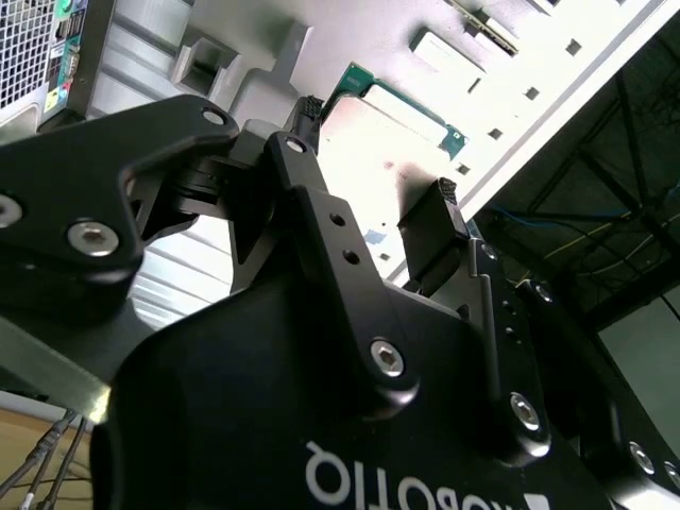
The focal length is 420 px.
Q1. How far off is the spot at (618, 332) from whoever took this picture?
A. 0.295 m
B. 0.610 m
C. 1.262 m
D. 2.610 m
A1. C.

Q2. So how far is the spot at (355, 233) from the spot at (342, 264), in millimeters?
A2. 13 mm.

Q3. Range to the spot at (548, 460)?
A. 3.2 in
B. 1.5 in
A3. A.

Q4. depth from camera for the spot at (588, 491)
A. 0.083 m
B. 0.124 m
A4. A.

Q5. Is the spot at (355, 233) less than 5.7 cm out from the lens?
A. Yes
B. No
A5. B.

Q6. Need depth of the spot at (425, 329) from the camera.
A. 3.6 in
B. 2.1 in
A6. A.

